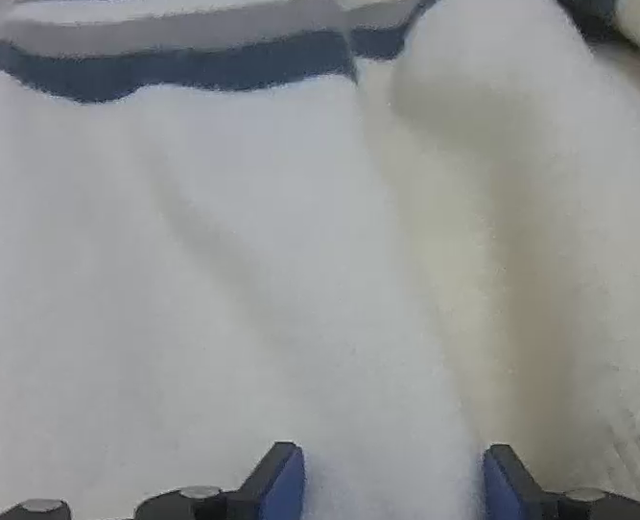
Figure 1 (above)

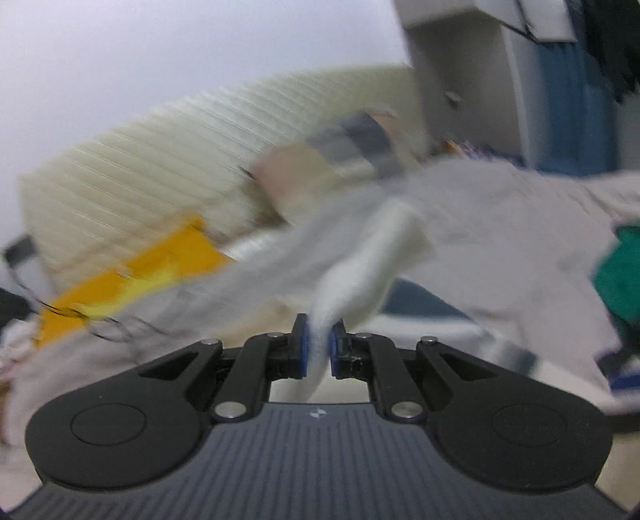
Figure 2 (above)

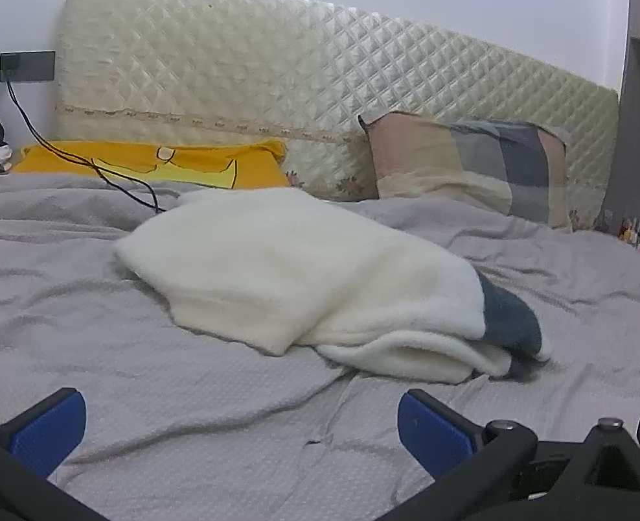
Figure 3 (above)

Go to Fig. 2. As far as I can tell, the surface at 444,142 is 151 cm from the camera.
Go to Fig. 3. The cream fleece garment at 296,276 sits 55 cm from the camera.
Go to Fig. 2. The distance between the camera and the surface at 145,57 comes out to 77 cm.
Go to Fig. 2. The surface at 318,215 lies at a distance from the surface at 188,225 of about 43 cm.
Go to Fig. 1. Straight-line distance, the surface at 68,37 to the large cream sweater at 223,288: 18 cm.
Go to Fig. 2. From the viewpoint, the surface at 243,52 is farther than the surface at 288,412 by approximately 89 cm.
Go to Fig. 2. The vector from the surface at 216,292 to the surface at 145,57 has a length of 91 cm.
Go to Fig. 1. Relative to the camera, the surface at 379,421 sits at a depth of 17 cm.
